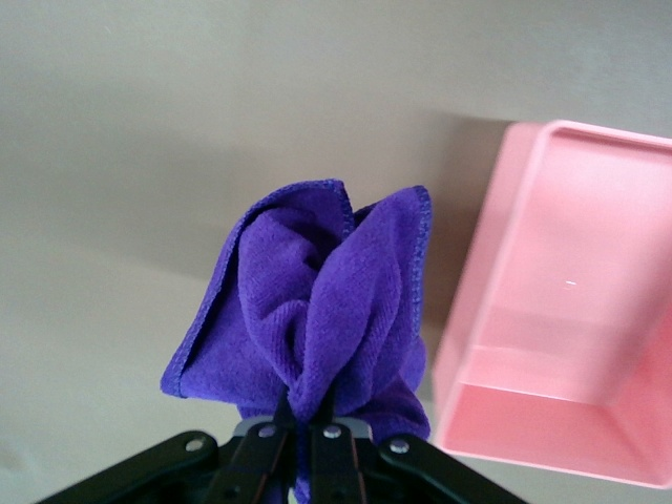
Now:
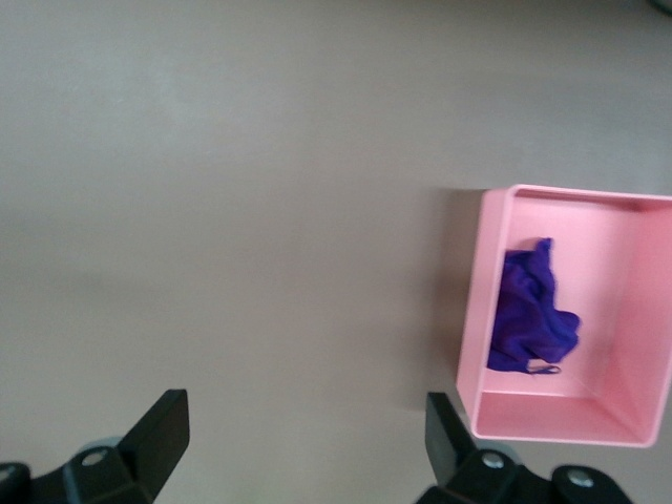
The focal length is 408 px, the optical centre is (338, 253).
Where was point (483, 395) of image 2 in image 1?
[463, 388]
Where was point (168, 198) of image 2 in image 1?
[58, 96]
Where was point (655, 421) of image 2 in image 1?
out of view
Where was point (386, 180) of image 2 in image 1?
[365, 92]
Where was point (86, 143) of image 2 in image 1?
out of view
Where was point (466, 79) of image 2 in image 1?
out of view
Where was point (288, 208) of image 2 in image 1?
[222, 123]
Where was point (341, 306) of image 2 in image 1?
hidden
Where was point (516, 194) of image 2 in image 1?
[554, 133]
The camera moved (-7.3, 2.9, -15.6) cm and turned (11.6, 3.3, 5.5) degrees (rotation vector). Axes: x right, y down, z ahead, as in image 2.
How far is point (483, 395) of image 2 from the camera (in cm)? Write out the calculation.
Match in image 1: (463, 388)
Lens distortion: small
Without the rotation = (463, 388) rotated by (-11.6, -3.3, -5.5) degrees = (465, 471)
Disparity in y = 471 − 395 = 76 px
Pixels from centre = 471 − 253 = 218 px
Depth = (focal length × move down − pixels from centre × move ahead) ÷ disparity = (408 × 2.9 − 218 × (-15.6)) ÷ 76 = (1183.2 − (-3400.8)) ÷ 76 = 4584 ÷ 76 = 60.3 cm
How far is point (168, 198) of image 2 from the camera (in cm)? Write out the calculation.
Match in image 1: (58, 96)
Lens distortion: small
Without the rotation = (58, 96) rotated by (-11.6, -3.3, -5.5) degrees = (27, 208)
Disparity in x = 27 − 168 = -141 px
Pixels from centre = 27 − 338 = -311 px
Depth = (focal length × move right − pixels from centre × move ahead) ÷ disparity = (408 × (-7.3) − (-311) × (-15.6)) ÷ (-141) = (-2978.4 − 4851.6) ÷ (-141) = -7830 ÷ (-141) = 55.5 cm
